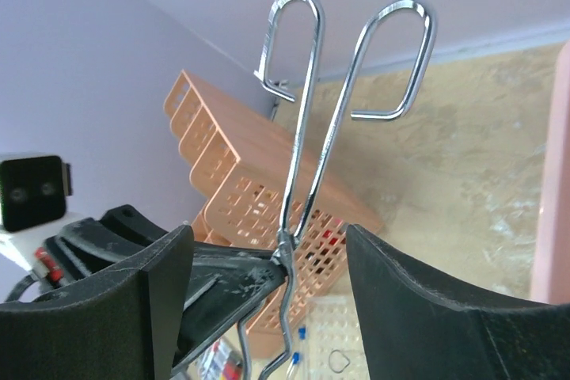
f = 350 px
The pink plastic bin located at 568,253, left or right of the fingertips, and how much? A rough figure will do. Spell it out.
Right by two hundred thirty-two millimetres
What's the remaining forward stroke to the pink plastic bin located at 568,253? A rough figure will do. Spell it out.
Forty-eight millimetres
